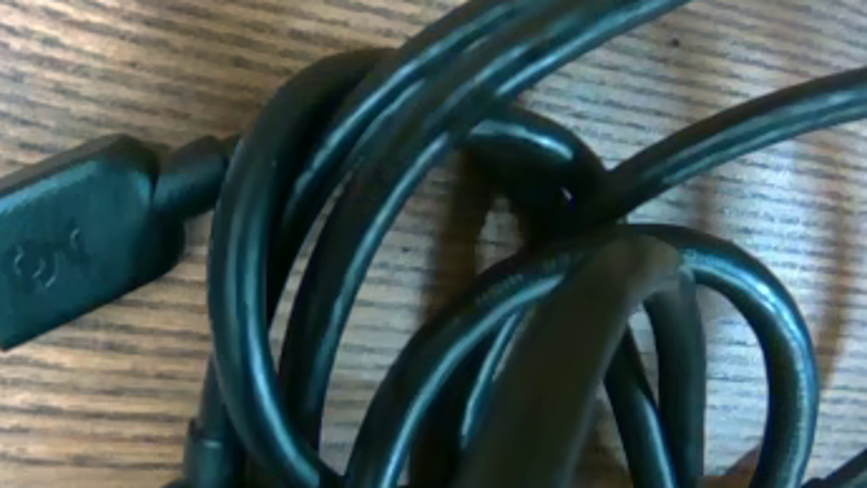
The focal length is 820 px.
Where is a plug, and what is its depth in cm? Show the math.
Position in the image: (49, 242)
Edge pixels: (33, 167), (97, 306)
Apparent span = sqrt((97 - 33)**2 + (306 - 167)**2) = 153 px
Real span ~ 1.6 cm
Distance = focal length * real span / apparent span = 820 * 1.6 / 153 = 8.6 cm
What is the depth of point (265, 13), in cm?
8.9
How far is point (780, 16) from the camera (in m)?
0.114
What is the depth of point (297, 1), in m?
0.090
